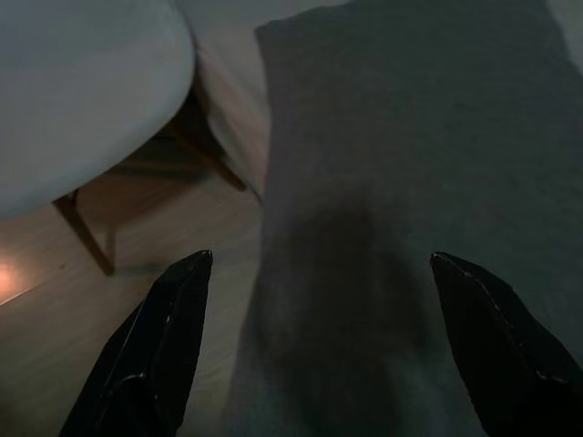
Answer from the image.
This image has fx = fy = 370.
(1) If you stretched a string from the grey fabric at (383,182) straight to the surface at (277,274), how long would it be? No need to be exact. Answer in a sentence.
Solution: I get 0.08 m.
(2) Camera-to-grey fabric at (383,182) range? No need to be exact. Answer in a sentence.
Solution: The grey fabric at (383,182) sits about 0.21 m away.
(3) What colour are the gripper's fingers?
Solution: Black
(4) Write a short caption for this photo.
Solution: A gripper hovers over a dark cloth beside a white table in a dimly lit room.
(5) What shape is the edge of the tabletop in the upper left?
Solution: The edge of the tabletop is curved and rounded.
